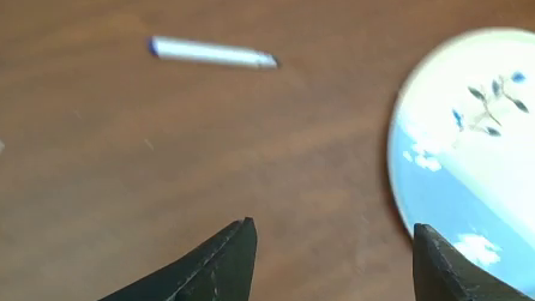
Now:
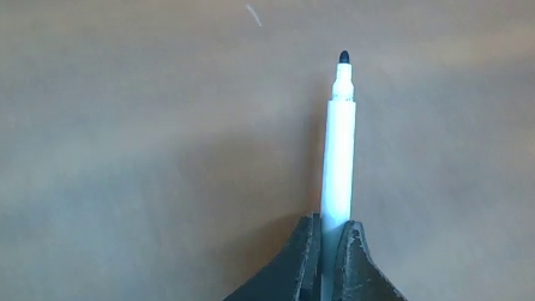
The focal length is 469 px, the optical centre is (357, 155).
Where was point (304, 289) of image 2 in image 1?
on the gripper
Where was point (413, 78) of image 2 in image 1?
[246, 170]
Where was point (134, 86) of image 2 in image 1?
[86, 196]
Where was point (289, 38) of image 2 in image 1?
[171, 158]
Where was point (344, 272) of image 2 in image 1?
on the gripper
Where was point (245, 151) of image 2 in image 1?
[151, 224]
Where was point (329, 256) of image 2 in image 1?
on the gripper
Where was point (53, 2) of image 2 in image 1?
[38, 158]
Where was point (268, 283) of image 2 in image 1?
on the gripper
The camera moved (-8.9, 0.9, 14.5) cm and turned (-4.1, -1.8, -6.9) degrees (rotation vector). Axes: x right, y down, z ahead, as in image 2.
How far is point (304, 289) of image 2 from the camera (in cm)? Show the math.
Match in image 1: it moves with the camera, so can't triangulate
Depth by eye ≈ 9.0 cm
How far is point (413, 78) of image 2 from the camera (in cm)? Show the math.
Match in image 1: (246, 170)
Lens distortion: small
Without the rotation = (246, 170) rotated by (4.1, 1.8, 6.9) degrees = (262, 124)
Disparity in x = 262 - 413 = -151 px
Pixels from centre = 262 - 357 = -95 px
Depth = (focal length * move right - pixels from centre * move ahead) / disparity = (469 * (-8.9) - (-95) * 14.5) / (-151) = (-4174.1 - (-1377.5)) / (-151) = -2796.6 / (-151) = 18.5 cm
